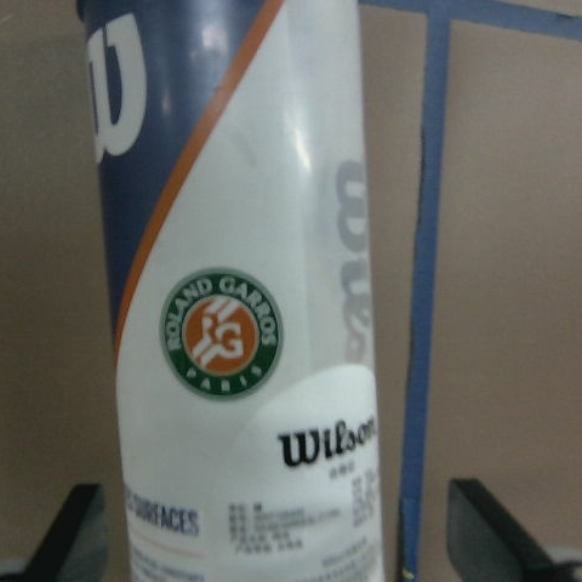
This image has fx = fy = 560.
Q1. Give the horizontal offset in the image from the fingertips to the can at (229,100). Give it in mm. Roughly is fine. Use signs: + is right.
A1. -12

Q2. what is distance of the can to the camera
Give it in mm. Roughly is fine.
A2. 114

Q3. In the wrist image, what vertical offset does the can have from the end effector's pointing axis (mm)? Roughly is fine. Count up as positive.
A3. 101

